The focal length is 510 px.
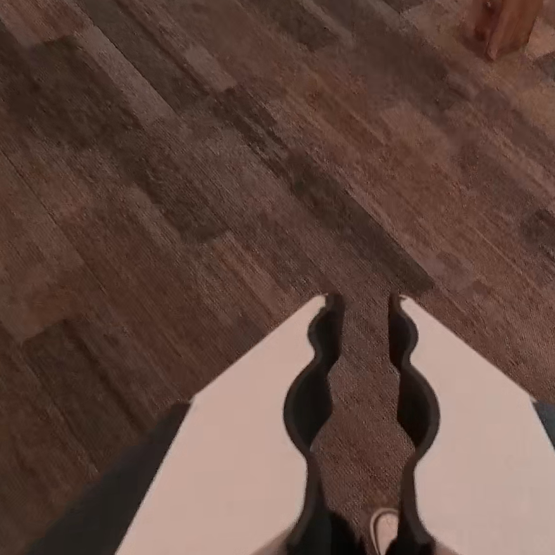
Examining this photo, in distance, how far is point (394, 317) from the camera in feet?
0.404

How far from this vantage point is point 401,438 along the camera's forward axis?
120.6 centimetres

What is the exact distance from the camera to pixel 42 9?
2.161 m

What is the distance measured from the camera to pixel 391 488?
1139 millimetres

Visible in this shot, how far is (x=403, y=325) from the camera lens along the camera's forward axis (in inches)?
4.73

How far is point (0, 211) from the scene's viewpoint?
1.655m

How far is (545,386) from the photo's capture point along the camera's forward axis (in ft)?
4.123

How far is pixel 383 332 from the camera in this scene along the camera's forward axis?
1.378 metres

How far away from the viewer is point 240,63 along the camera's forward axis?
200.2 cm
